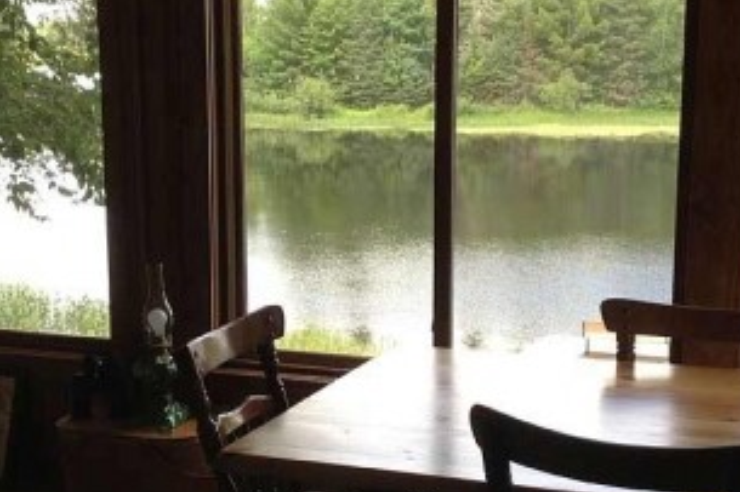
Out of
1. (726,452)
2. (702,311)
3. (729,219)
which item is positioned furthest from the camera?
(729,219)

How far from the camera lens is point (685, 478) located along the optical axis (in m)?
1.83

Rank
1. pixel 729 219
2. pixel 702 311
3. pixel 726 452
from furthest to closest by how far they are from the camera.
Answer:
pixel 729 219 > pixel 702 311 > pixel 726 452

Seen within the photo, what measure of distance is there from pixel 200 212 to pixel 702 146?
1.61 metres

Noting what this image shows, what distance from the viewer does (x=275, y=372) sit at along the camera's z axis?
9.52ft

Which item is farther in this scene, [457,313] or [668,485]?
[457,313]

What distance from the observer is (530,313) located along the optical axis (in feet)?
12.6

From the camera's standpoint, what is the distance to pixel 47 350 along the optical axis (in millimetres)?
4349

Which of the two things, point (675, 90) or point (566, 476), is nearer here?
point (566, 476)

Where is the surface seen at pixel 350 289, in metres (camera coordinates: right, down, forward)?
(-0.06, 0.14, 4.06)

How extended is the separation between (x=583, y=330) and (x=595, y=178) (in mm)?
469

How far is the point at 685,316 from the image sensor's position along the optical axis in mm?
2904

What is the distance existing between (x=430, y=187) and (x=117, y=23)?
3.83 ft

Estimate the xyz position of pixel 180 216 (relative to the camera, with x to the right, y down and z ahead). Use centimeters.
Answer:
(-63, -10, 409)

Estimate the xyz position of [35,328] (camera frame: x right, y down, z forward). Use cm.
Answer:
(-121, 30, 441)

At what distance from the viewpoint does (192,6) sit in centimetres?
395

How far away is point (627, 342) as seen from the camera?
2.93 meters

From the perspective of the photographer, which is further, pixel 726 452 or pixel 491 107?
pixel 491 107

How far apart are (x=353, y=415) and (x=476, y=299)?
1.51 metres

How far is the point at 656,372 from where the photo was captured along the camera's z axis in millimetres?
2800

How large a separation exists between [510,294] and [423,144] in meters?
0.55

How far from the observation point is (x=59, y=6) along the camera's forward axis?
13.8ft

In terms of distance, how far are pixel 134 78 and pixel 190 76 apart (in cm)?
19
